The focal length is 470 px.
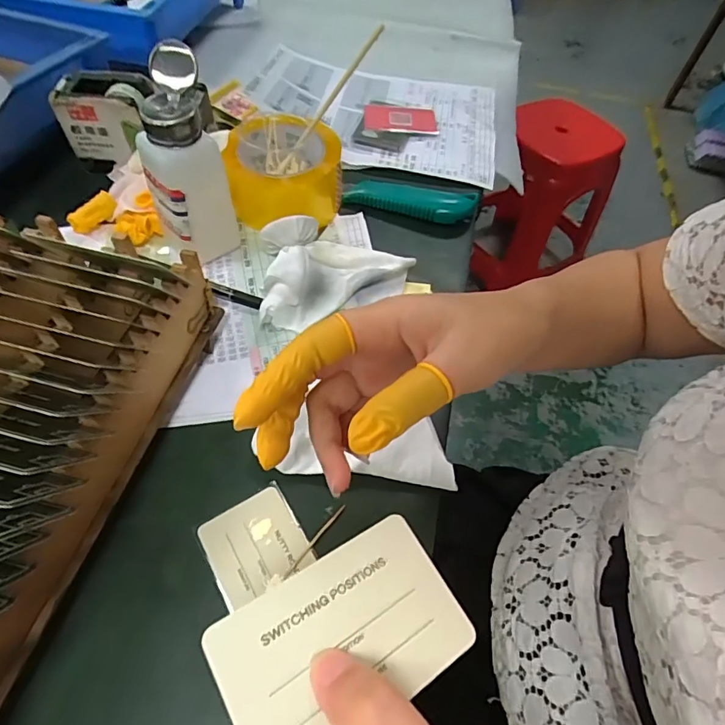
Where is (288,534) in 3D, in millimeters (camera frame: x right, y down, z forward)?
(-46, 108, 293)

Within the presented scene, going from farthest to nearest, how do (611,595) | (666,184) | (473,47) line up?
1. (666,184)
2. (473,47)
3. (611,595)

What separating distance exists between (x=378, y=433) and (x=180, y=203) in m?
0.268

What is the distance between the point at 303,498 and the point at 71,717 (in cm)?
16.1

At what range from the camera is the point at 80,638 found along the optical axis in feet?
0.852

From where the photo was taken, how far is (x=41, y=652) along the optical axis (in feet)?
0.836

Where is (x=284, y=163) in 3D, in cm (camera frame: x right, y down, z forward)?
(-7.7, -19.5, 45.7)

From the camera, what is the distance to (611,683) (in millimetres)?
294

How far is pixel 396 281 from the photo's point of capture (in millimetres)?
419

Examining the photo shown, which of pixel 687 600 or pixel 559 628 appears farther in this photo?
pixel 559 628

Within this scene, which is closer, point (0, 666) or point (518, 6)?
point (0, 666)

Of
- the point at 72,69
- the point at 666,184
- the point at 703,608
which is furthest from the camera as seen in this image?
the point at 666,184

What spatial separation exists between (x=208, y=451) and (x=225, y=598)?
93mm

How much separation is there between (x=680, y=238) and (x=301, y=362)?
260mm

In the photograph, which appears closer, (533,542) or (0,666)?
(0,666)

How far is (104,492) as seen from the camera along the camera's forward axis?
278 millimetres

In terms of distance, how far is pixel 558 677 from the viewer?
1.040 feet

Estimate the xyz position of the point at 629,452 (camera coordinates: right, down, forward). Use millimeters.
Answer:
(246, 83, 431)

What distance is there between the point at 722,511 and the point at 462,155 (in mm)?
438

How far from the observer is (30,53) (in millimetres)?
519

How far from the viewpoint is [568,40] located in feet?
6.607

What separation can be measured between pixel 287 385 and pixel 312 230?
9.56 inches

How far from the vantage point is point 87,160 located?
462 millimetres
